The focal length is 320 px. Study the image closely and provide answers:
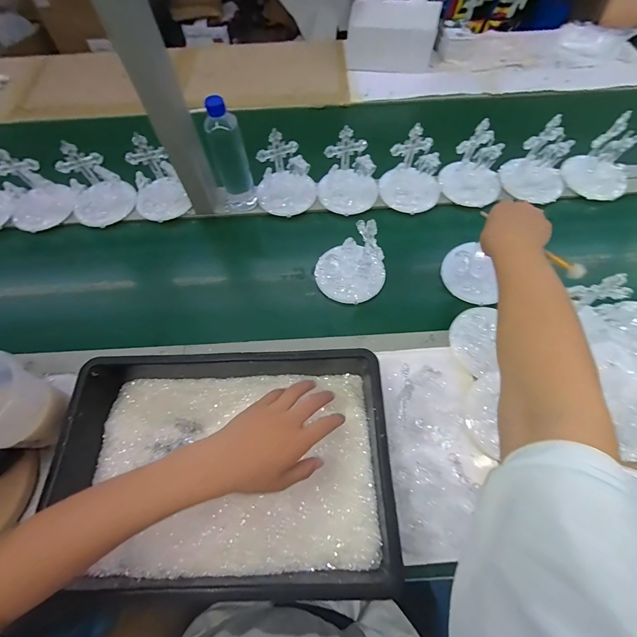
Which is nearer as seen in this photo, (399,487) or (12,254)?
(399,487)

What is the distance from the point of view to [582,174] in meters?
0.714

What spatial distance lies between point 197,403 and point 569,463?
0.452 metres

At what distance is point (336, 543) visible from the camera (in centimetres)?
39.2

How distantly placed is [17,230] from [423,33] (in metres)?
1.095

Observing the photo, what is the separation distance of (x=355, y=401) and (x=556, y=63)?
3.857 feet

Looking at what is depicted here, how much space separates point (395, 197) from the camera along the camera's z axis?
0.693 m

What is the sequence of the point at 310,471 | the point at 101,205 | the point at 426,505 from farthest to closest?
the point at 101,205 → the point at 426,505 → the point at 310,471

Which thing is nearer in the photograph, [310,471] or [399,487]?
[310,471]

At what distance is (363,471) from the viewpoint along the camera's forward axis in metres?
0.427

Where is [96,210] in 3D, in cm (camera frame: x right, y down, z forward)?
(-46.3, -22.5, 67.6)

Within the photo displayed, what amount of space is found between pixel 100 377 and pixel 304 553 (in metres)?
0.359

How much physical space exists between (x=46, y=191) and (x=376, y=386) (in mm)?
788

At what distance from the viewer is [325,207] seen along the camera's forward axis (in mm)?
701

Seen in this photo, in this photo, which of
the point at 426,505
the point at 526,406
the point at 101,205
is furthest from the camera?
the point at 101,205

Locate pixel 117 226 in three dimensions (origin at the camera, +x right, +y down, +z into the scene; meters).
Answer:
(-0.441, -0.203, 0.711)

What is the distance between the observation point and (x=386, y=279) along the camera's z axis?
61.2 cm

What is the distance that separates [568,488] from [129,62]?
645 mm

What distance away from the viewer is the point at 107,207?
2.262ft

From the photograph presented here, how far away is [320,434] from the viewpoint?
1.230 ft

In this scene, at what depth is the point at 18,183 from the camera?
0.649m

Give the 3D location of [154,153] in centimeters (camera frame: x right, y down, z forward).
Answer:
(-33.8, -34.0, 66.7)

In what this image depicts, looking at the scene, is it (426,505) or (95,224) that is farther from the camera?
(95,224)
